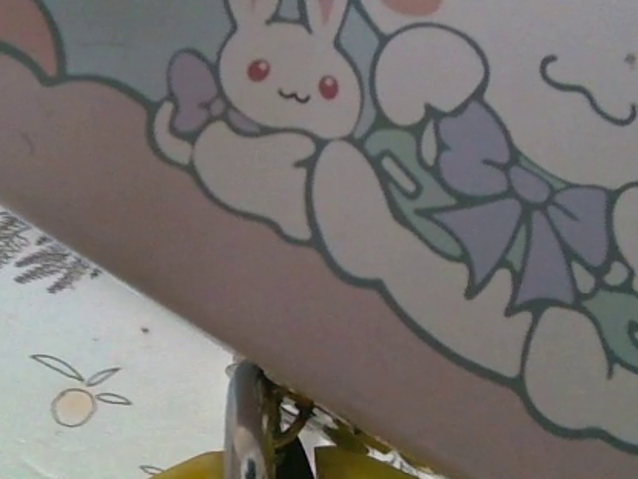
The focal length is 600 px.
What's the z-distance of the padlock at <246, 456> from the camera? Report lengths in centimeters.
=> Looks like 7.2 centimeters.
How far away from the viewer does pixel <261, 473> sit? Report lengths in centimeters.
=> Looks like 7.1 centimeters.
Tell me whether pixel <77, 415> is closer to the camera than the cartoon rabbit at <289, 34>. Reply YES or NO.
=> NO.
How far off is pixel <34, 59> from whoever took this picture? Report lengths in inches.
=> Roughly 2.1 inches from the viewpoint.
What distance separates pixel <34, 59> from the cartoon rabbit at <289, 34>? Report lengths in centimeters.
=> Around 2.4 centimeters.
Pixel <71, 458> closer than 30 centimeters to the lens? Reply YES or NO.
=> YES.
